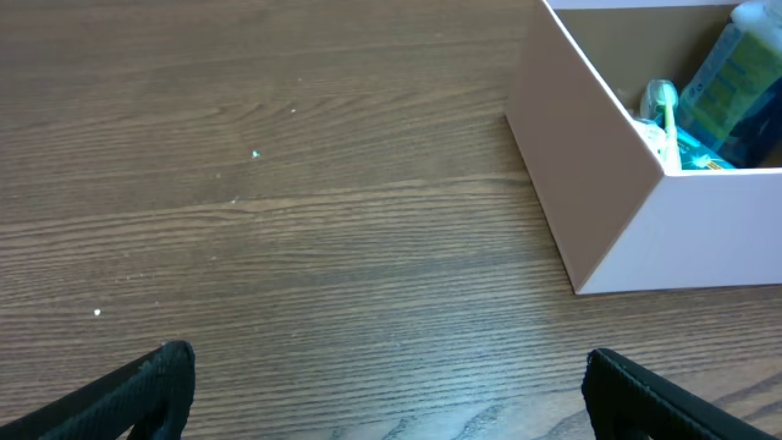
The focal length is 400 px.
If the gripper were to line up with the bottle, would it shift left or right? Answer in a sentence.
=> To line up with the bottle, the gripper must shift right.
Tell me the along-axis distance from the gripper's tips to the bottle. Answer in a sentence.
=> For the fingertips to be even with the bottle, the arm must advance 214 mm.
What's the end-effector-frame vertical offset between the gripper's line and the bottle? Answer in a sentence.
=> Measured in the wrist cam image, the bottle's vertical distance from the end effector's aim line is 17 mm up.
